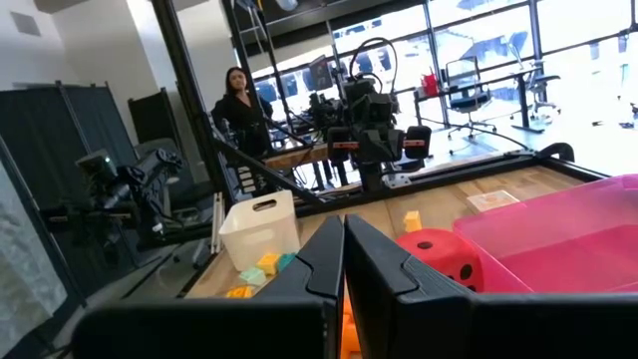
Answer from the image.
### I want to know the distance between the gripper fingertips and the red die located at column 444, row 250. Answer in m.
roughly 0.263m

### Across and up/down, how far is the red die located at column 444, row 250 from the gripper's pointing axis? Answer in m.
right by 0.120m, down by 0.133m

